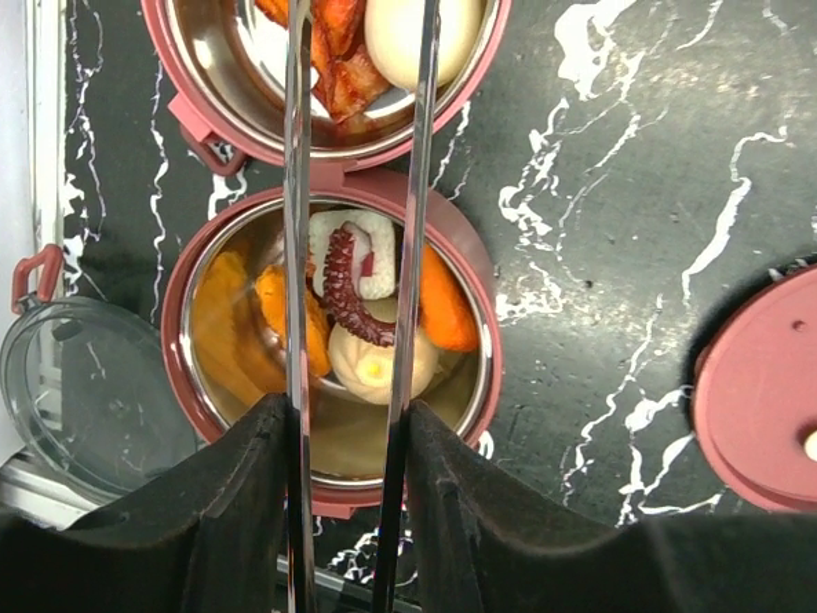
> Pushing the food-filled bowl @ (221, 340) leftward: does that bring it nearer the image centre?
no
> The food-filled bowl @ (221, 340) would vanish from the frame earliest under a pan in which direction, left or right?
right
